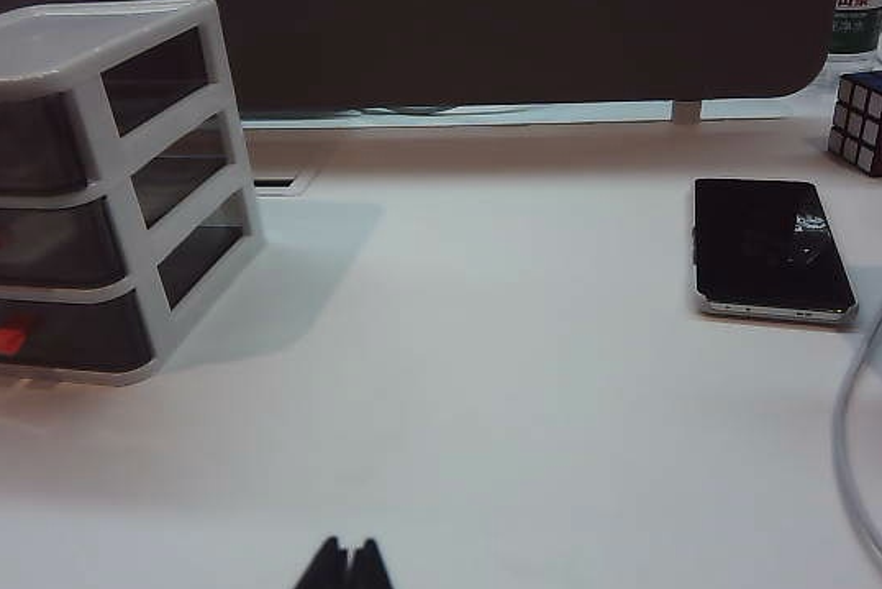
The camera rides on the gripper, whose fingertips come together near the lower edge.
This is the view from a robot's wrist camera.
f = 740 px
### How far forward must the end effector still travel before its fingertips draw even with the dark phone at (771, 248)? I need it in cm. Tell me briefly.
Roughly 31.2 centimeters ahead of the tips.

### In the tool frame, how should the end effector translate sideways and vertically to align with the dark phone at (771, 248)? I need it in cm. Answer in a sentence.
Go 20.0 centimeters to the right and 12.4 centimeters down.

